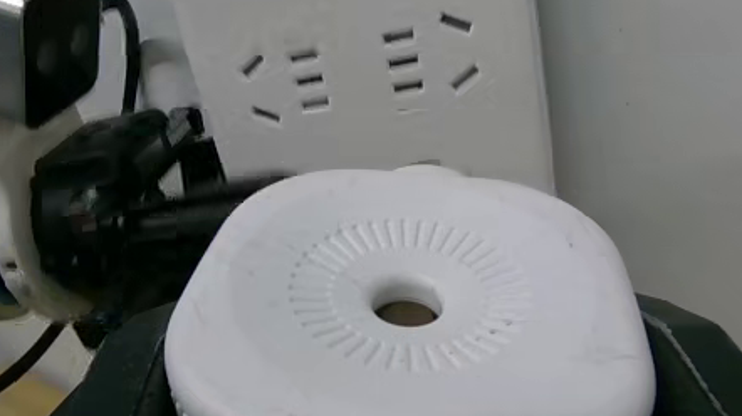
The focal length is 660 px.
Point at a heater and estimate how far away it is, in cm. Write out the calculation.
Location: (407, 346)
Endpoints: (175, 405), (652, 405)
Size in the image = 652 - 175 = 477 px
Physical size ≈ 4.9 cm
Distance from the camera = focal length * physical size / size in the image = 660 * 4.9 / 477 = 6.8 cm
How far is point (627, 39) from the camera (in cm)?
19.0
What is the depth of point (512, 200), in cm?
9.5
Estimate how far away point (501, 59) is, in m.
0.166
